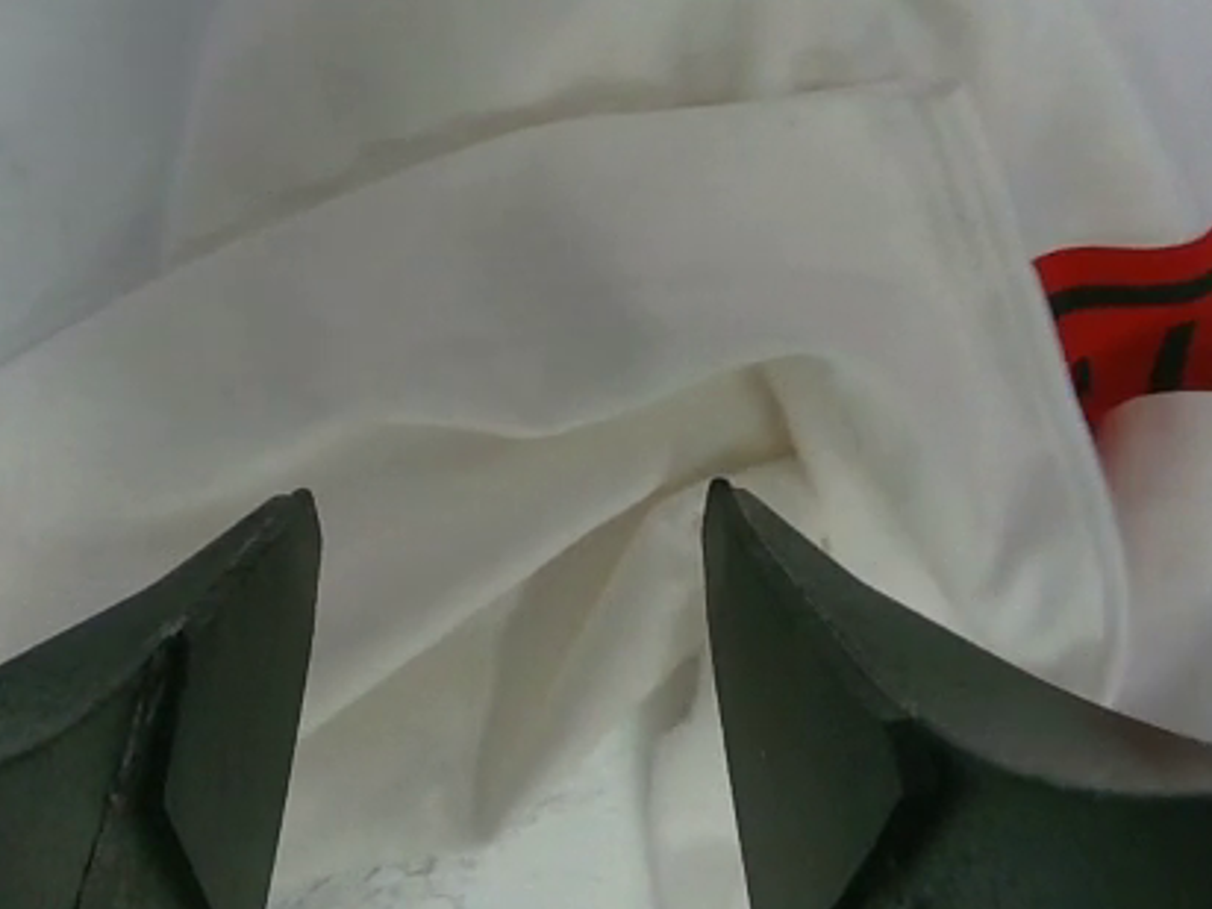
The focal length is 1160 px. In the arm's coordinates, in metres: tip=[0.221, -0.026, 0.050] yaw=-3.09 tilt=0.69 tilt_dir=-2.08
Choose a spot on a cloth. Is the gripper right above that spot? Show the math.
Cloth: at (686, 42)
Spot straight below the gripper: (417, 435)
Offset right in the picture: about 0.049 m
Offset up in the picture: about 0.058 m
Picture right, in the arm's axes = (cos(yaw), sin(yaw)) = (cos(-3.09), sin(-3.09)) = (-0.999, -0.052)
Picture up, in the arm's axes = (-sin(yaw), cos(yaw)) = (0.052, -0.999)
Move = offset right * picture right + offset up * picture up = 0.049 * (-0.999, -0.052) + 0.058 * (0.052, -0.999) = (-0.046, -0.060) m
New position = tip + move = (0.221, -0.026) + (-0.046, -0.060) = (0.175, -0.086) m
Distance to move = sqrt((-0.046)^2 + (-0.060)^2) = 0.076 m
Lined up (within 0.02 m)? 0.076 >= 0.02, so no
